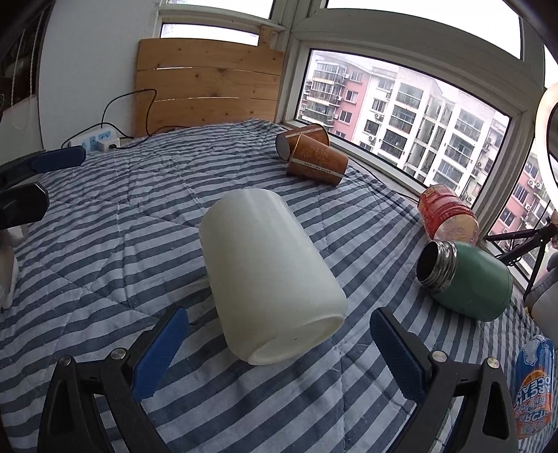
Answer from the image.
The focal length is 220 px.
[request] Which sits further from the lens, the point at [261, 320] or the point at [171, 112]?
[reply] the point at [171, 112]
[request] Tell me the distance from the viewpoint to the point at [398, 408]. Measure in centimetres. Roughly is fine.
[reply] approximately 10 centimetres
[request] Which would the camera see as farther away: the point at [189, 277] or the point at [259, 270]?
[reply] the point at [189, 277]
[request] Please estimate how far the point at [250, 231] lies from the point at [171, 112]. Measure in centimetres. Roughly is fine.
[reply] approximately 56 centimetres
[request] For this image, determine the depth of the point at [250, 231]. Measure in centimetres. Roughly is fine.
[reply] approximately 12 centimetres
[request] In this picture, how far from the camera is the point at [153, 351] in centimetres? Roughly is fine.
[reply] approximately 7 centimetres
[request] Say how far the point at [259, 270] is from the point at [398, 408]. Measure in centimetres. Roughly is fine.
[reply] approximately 14 centimetres
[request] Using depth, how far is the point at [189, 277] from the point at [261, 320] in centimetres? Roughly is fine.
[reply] approximately 10 centimetres
